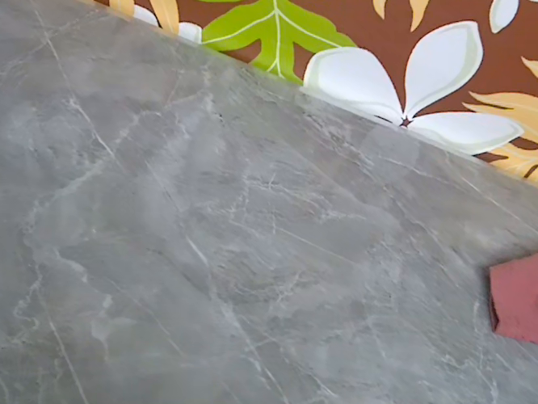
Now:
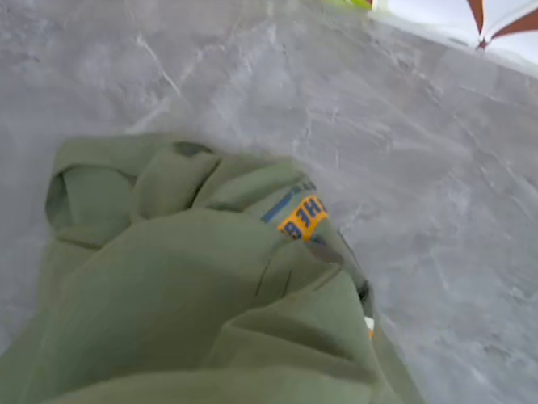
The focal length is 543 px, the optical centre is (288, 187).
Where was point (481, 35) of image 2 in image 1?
[404, 114]
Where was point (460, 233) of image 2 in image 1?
[394, 301]
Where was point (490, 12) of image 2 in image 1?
[412, 93]
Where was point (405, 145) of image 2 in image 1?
[339, 214]
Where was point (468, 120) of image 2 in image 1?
[396, 192]
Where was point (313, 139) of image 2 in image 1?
[250, 206]
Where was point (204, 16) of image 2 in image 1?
[140, 82]
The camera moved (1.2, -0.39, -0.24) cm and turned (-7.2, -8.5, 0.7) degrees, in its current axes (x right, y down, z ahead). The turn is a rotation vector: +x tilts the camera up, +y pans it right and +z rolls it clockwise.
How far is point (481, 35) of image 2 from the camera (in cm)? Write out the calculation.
In image 1: (404, 114)
Lens distortion: small, but non-square pixels can throw off triangulation
Depth by eye ≈ 53.3 cm
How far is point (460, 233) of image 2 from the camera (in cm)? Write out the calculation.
In image 1: (394, 301)
Lens distortion: small, but non-square pixels can throw off triangulation
Depth by eye ≈ 37.2 cm
